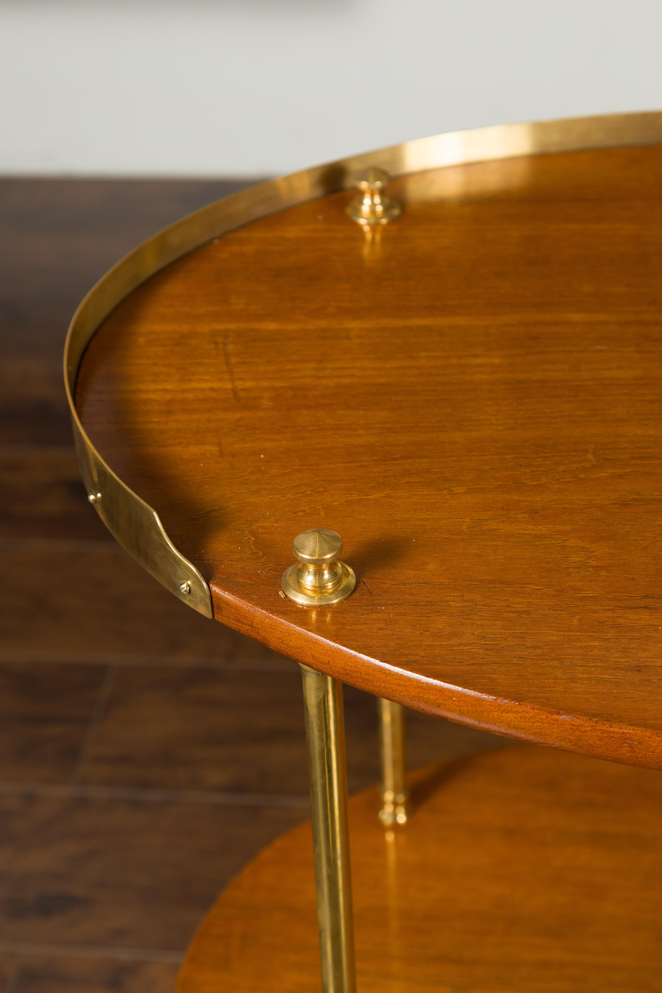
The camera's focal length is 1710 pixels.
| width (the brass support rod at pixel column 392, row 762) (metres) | 0.017 |
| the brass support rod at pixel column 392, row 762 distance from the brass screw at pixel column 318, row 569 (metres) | 0.421 |
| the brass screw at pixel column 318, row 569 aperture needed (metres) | 0.035 |
